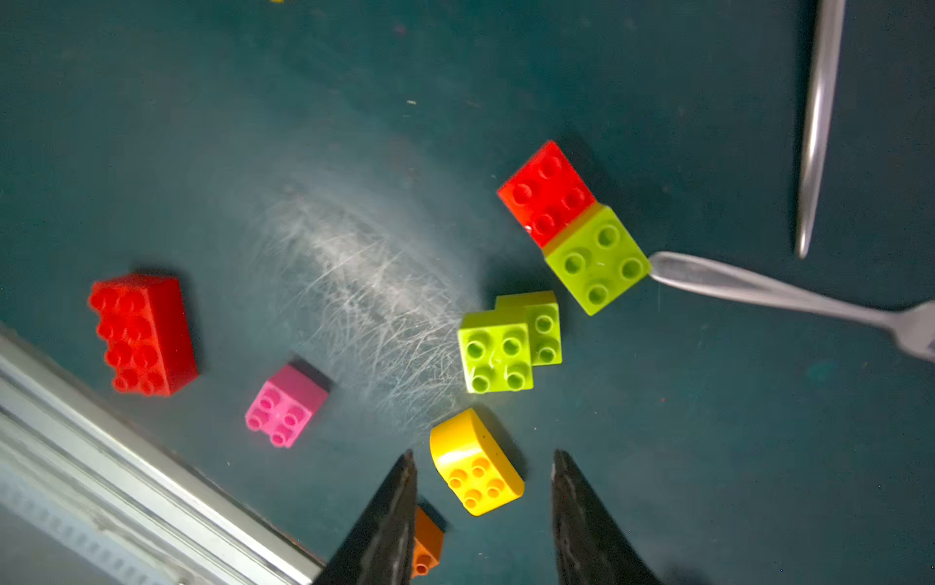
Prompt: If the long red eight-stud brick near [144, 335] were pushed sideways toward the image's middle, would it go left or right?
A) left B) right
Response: B

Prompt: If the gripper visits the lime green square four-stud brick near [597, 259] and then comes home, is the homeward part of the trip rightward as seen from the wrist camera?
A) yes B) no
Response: B

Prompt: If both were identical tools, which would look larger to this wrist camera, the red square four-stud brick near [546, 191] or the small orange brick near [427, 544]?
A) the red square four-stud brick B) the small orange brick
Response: A

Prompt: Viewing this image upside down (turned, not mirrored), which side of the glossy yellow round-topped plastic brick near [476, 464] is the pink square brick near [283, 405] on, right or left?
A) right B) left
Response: A

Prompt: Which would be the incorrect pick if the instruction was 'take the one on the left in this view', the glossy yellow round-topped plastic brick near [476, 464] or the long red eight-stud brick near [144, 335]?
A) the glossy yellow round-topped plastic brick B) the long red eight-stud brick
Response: A

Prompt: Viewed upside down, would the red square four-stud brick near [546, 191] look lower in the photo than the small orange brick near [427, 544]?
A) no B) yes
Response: B

